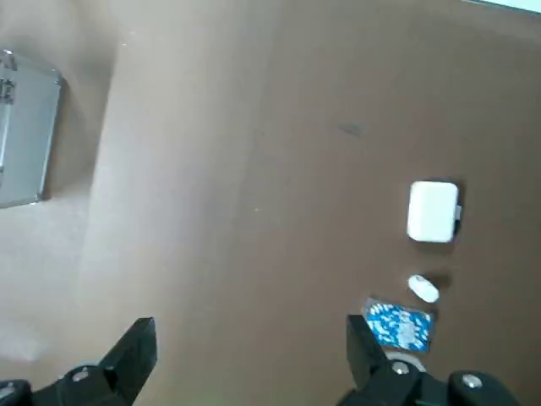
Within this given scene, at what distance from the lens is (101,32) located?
59.0 centimetres

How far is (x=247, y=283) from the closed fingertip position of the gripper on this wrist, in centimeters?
49.7

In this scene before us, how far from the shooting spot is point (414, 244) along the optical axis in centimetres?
62.4

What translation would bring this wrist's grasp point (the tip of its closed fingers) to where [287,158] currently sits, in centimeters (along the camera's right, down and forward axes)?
(3.9, -14.0, 45.4)

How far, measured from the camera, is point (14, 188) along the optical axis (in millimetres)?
551

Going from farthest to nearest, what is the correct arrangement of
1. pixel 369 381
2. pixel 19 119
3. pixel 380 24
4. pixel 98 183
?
pixel 98 183 > pixel 380 24 > pixel 19 119 > pixel 369 381

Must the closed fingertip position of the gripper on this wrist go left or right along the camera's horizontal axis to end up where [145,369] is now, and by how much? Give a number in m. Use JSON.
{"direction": "left", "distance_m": 0.041}

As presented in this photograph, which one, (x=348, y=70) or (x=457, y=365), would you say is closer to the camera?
(x=348, y=70)

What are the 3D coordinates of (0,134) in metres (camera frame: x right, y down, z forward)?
(-0.414, -0.107, 0.496)

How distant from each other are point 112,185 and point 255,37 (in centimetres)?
38.4

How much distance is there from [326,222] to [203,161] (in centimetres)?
25.9

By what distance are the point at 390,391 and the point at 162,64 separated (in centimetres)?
63.6

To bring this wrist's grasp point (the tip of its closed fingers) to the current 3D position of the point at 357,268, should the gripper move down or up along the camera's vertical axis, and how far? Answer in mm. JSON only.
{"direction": "down", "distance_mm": 69}

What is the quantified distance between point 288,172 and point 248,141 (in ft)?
0.308

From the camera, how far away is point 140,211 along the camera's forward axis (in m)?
0.628

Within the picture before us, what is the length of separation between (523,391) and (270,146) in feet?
2.298

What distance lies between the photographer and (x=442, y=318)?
64.0cm

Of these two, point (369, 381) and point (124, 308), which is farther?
point (124, 308)

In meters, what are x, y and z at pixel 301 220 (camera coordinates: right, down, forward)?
(0.056, 0.030, 0.623)

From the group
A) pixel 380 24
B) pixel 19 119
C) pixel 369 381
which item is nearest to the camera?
pixel 369 381

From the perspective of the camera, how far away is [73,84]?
60.2 cm

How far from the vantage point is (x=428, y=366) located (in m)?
0.653

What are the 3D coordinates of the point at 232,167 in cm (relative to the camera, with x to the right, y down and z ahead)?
(-7.4, -7.0, 61.4)

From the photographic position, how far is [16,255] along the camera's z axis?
0.644m

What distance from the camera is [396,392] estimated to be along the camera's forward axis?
3.37 inches

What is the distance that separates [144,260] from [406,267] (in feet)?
1.668
